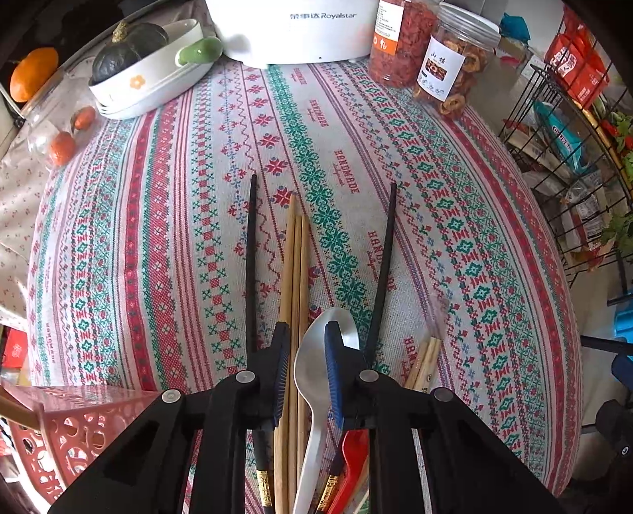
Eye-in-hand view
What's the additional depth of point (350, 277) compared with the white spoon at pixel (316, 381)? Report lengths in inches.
1.1 inches.
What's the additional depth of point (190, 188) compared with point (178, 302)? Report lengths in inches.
1.0 inches.
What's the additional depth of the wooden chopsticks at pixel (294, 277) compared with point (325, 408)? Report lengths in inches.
1.2 inches.
